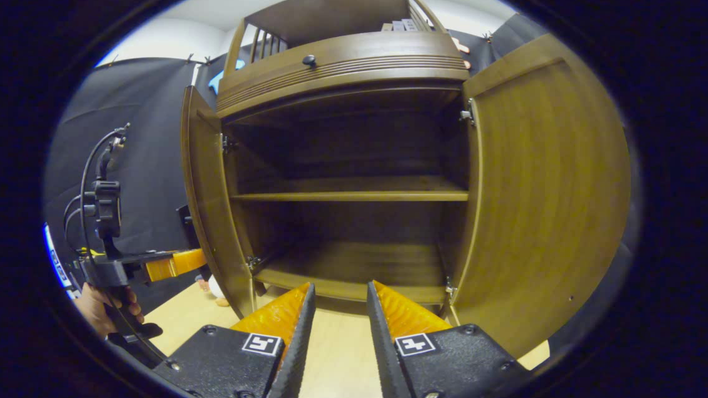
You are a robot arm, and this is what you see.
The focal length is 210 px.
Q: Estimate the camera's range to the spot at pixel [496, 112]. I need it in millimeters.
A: The spot at pixel [496, 112] sits about 193 mm away.
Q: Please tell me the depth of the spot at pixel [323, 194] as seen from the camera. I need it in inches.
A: The camera is 15.0 in from the spot at pixel [323, 194].
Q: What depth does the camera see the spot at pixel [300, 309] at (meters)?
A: It's roughly 0.099 m from the lens.
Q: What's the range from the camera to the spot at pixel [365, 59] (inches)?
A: Around 11.0 in.
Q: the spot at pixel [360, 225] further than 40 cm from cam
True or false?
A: true
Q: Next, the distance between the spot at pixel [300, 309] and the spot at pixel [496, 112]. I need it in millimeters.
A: Approximately 315 mm.
